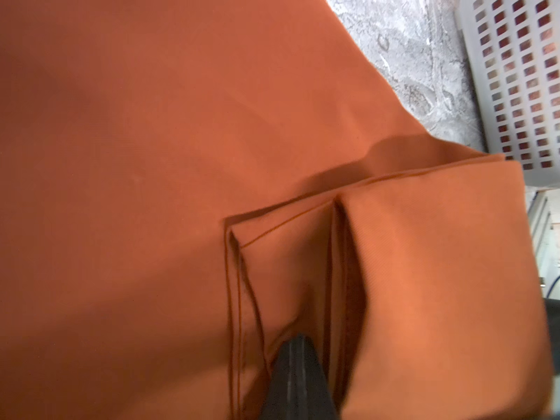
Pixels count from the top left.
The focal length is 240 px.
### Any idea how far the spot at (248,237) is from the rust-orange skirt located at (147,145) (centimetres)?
4.5 cm

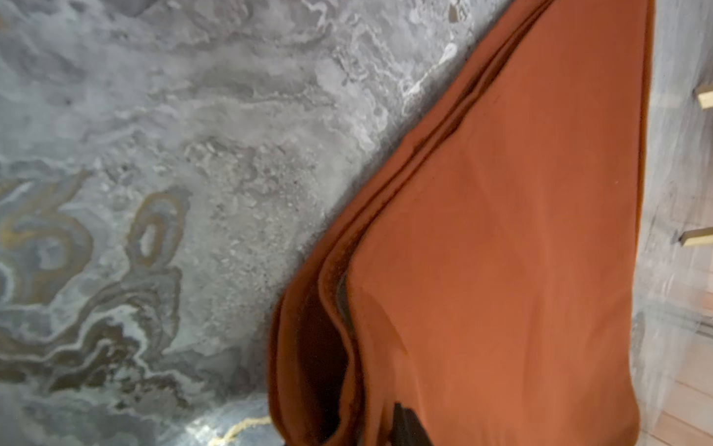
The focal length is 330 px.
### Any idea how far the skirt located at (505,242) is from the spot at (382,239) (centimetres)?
7.2 cm

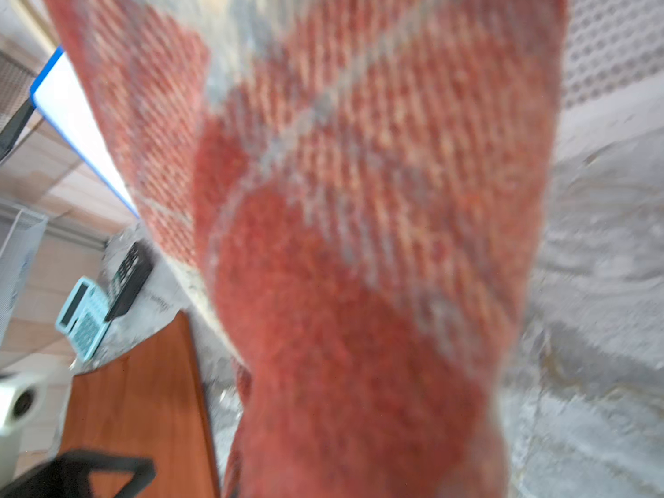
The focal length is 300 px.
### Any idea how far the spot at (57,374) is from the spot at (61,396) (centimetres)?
4.6 cm

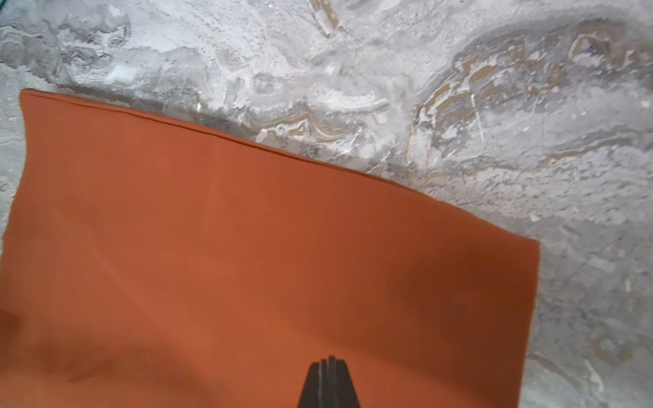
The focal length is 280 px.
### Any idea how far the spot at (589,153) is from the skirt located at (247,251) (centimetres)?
19.4 cm

